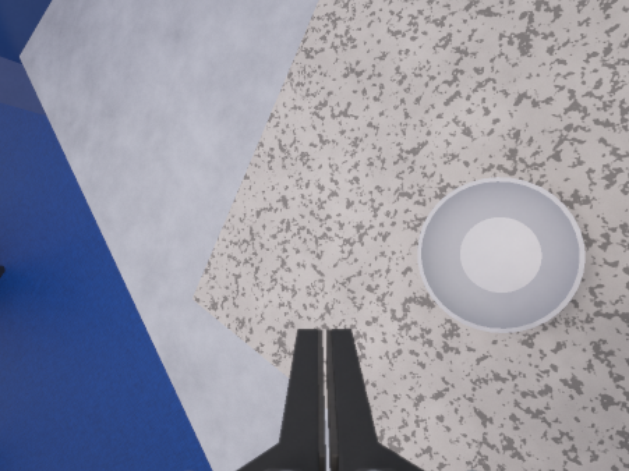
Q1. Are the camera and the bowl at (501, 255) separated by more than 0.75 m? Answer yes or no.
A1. No.

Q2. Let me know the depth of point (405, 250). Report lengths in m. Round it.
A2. 0.38 m.

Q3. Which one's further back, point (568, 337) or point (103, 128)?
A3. Point (103, 128).

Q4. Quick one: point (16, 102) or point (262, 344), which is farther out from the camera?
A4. Point (16, 102).

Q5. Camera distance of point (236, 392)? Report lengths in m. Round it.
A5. 0.46 m.

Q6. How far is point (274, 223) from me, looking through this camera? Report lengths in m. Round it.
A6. 0.45 m.

